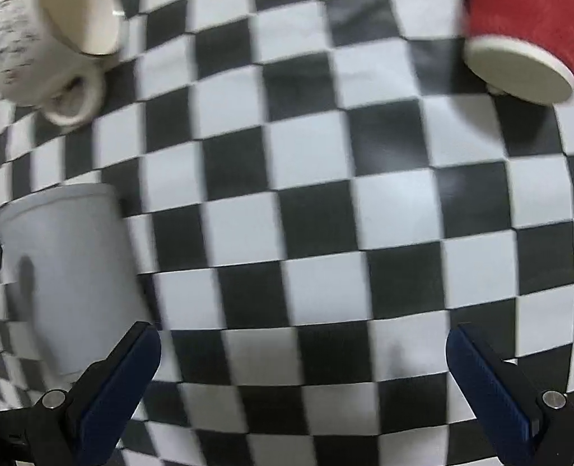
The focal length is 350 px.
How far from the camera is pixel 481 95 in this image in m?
0.162

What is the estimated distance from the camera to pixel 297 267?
194mm

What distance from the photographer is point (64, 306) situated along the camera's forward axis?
0.164m

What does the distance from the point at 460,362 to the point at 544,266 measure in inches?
4.62

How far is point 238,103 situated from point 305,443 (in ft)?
0.727

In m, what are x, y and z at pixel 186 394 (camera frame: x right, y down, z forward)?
(-0.072, 0.114, 0.219)

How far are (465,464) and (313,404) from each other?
0.394 ft

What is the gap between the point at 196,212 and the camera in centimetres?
20.6

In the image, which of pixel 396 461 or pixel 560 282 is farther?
pixel 396 461

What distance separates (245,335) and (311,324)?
0.138 ft

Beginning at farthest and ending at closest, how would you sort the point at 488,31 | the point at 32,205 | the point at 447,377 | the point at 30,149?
the point at 30,149, the point at 447,377, the point at 32,205, the point at 488,31

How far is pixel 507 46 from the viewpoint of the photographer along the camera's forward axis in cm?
11.1

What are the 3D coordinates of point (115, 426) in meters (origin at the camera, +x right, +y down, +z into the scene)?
(-0.045, 0.050, 0.072)

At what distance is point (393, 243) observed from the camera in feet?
0.593

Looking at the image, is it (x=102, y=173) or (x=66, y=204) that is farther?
(x=102, y=173)

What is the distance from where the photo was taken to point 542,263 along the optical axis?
0.160 metres

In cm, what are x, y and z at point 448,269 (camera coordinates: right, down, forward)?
(8.8, 2.1, 17.4)

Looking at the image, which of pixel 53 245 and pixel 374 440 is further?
pixel 374 440

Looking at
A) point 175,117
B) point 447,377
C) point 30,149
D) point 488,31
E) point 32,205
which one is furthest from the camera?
point 30,149

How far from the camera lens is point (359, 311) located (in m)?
0.188

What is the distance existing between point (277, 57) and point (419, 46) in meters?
0.084

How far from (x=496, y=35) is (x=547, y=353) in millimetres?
184

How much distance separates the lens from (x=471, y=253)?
0.171 m
